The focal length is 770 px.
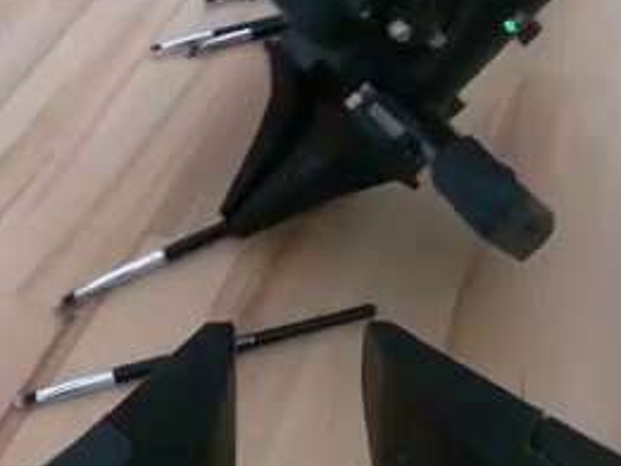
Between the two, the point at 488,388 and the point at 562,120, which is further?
the point at 562,120

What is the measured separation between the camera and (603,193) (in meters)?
0.362

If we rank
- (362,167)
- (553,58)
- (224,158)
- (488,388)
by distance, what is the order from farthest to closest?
(553,58), (224,158), (362,167), (488,388)

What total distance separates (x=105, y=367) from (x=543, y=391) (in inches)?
6.57

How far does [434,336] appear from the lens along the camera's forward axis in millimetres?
311

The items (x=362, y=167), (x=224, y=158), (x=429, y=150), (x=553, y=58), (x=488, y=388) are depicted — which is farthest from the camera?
(x=553, y=58)

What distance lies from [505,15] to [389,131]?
0.058 metres

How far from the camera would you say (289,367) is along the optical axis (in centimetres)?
30.1

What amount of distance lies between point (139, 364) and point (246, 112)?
6.14 inches

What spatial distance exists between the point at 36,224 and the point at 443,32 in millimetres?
199

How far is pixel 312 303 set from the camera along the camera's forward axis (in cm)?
32.1

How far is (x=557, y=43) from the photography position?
434 millimetres

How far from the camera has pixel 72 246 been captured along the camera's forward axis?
0.340 metres

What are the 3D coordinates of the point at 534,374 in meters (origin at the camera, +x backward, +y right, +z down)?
(-0.300, 0.083, 0.053)

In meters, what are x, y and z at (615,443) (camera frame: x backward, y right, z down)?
(-0.283, 0.106, 0.074)

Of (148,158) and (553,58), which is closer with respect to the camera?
(148,158)

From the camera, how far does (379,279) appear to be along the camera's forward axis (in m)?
0.329

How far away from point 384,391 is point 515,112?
328mm

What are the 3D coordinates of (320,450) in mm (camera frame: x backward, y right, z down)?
(-279, 3, 78)

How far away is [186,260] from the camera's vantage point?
335mm

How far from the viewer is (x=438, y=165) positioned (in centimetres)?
28.8

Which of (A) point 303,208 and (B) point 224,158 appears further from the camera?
(B) point 224,158

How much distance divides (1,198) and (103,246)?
0.206 ft
